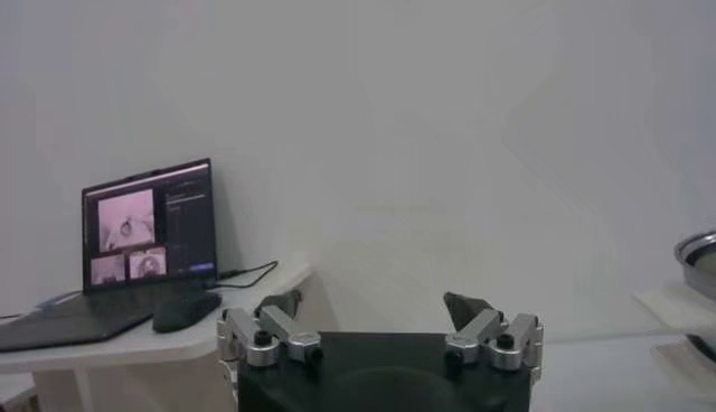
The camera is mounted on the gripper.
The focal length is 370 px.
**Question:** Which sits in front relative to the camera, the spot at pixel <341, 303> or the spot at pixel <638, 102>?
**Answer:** The spot at pixel <638, 102> sits closer.

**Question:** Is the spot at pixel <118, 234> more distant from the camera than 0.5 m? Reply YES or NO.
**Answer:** YES

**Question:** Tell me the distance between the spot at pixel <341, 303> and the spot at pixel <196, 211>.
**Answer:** Around 0.364 m, point to point.

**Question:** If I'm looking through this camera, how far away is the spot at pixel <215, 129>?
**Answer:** The camera is 0.797 m from the spot at pixel <215, 129>.

